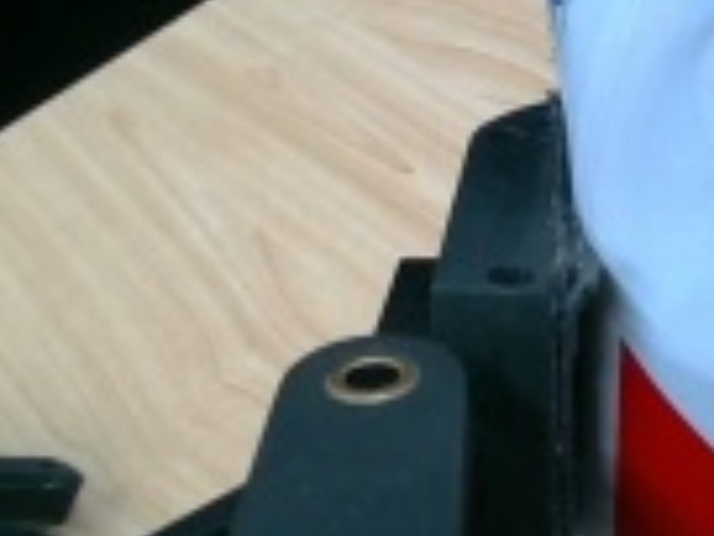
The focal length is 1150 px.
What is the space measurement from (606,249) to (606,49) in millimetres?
14

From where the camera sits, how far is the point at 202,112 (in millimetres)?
512

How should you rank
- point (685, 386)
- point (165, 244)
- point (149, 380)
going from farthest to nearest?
point (165, 244), point (149, 380), point (685, 386)

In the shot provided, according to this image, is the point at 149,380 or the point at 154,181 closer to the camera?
the point at 149,380

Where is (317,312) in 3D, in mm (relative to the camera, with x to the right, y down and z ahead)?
(-12, 15, 418)

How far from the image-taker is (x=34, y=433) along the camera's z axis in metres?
0.42

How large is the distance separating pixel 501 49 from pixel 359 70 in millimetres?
62

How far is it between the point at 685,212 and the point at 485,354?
0.055 ft

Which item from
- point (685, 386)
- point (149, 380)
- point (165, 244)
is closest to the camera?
point (685, 386)

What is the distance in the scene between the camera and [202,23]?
55.5 centimetres

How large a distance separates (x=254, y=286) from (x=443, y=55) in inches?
5.23

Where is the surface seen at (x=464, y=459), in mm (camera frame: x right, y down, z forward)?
(6, 11, 67)

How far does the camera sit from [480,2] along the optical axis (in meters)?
0.51

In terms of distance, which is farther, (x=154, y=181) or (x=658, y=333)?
(x=154, y=181)

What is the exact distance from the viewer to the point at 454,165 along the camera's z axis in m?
0.44

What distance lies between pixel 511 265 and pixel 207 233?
386 millimetres

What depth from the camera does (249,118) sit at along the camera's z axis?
49.9 centimetres

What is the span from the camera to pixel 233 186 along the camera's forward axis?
1.554 feet

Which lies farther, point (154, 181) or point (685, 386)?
point (154, 181)

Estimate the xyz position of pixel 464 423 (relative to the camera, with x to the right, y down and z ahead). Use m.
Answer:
(0.007, 0.009, 0.070)

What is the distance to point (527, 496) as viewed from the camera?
8.2 centimetres

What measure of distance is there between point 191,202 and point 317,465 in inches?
16.26

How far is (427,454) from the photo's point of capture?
6.8 cm
